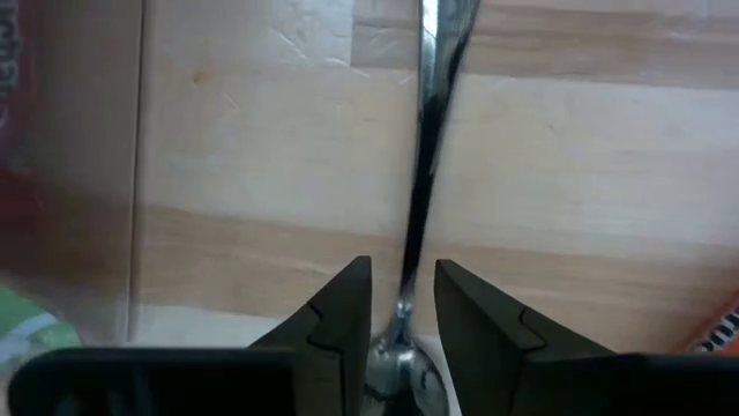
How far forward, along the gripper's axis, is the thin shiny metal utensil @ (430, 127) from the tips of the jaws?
2.4 cm
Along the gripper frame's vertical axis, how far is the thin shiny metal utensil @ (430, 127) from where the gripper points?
3.8 cm up
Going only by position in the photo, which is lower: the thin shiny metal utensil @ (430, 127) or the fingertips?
the fingertips
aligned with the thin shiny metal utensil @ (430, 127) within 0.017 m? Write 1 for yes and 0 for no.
0
